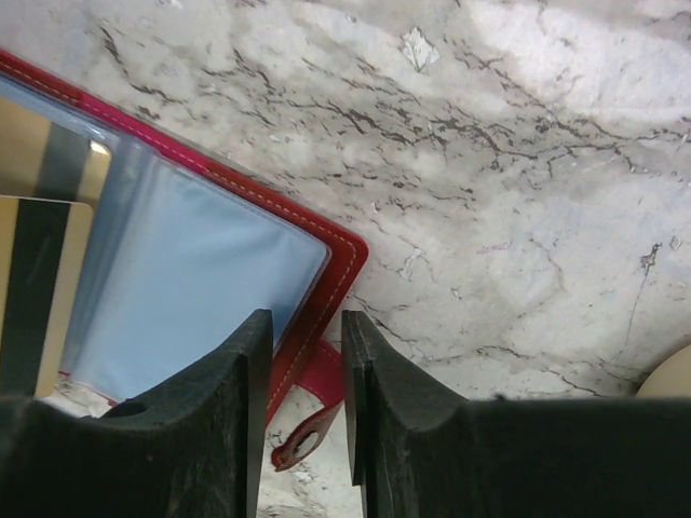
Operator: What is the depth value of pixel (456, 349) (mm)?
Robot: 168 mm.
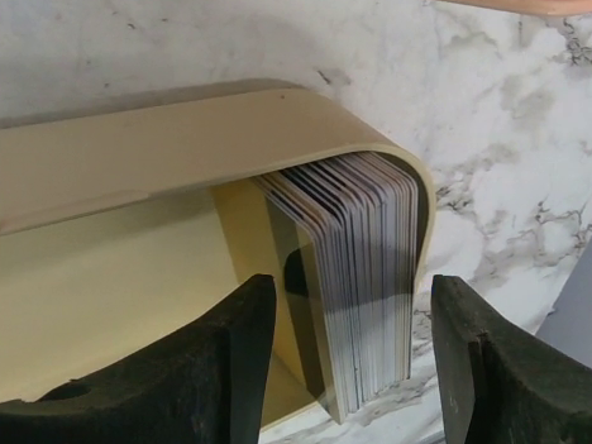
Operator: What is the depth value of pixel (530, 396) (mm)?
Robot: 63 mm.
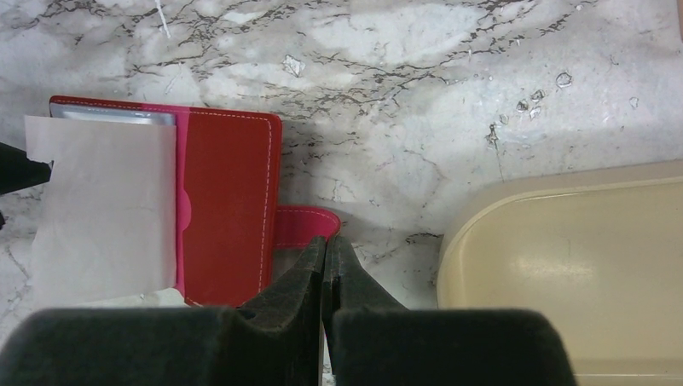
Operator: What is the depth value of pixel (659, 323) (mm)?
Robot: 157 mm.
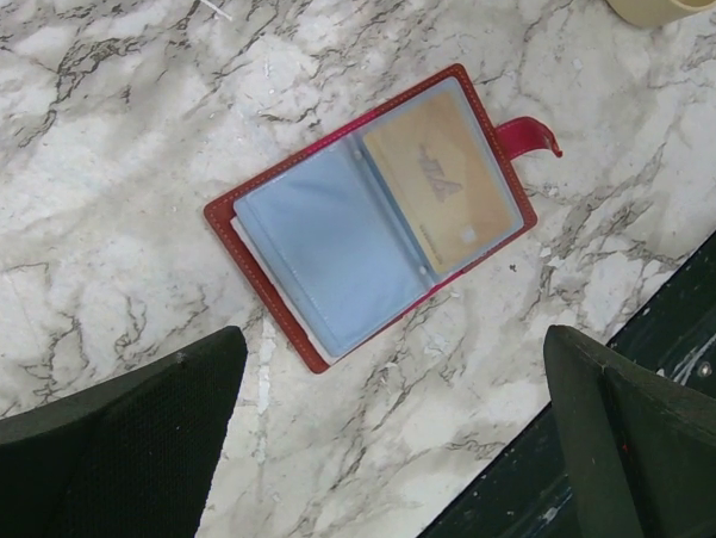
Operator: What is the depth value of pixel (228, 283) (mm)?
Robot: 267 mm.
